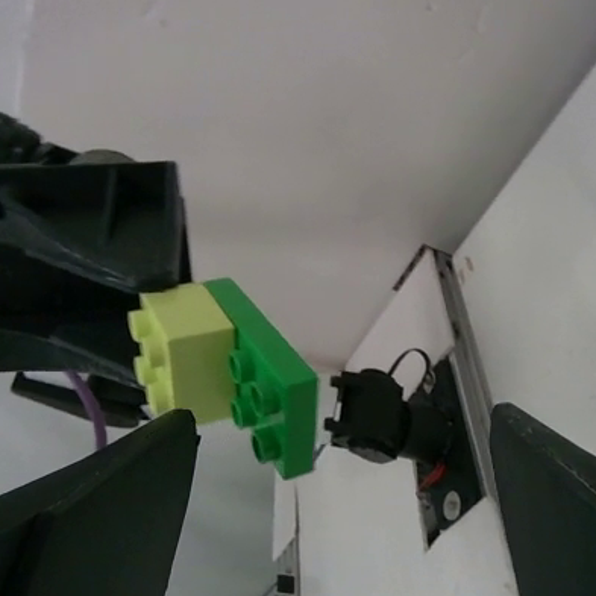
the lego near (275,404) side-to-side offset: left by 17 millimeters
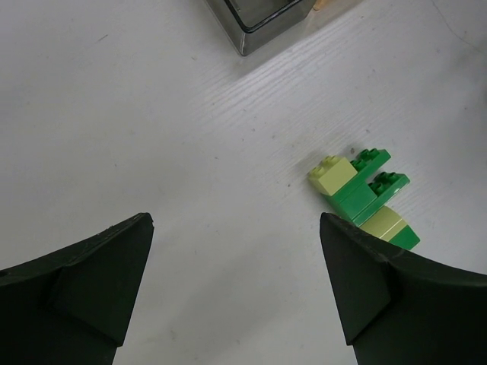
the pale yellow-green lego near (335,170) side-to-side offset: right by 84 millimeters
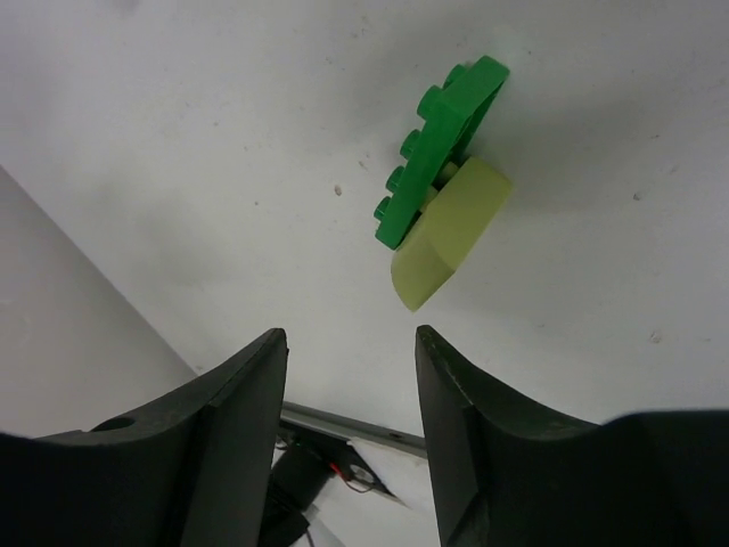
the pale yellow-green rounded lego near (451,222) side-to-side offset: right by 32 millimeters
